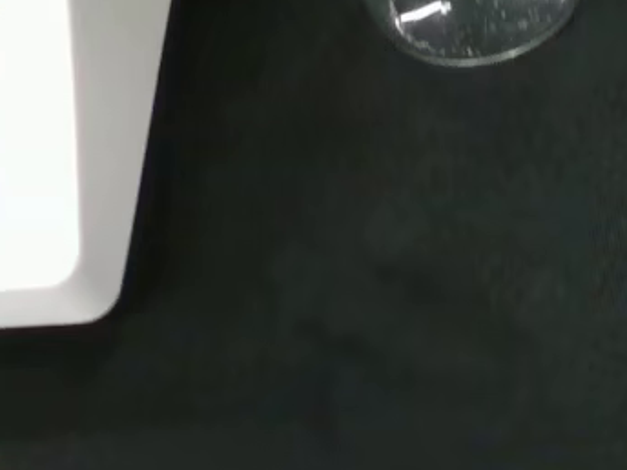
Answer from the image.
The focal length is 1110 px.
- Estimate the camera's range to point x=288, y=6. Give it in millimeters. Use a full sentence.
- From the lens, point x=288, y=6 is about 267 mm away.
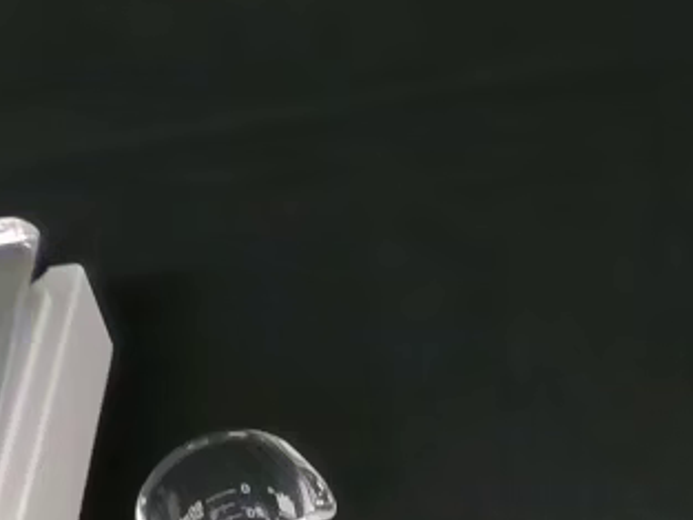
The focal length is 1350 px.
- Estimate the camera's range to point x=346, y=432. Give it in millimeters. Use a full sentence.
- From the lens, point x=346, y=432 is about 534 mm away.
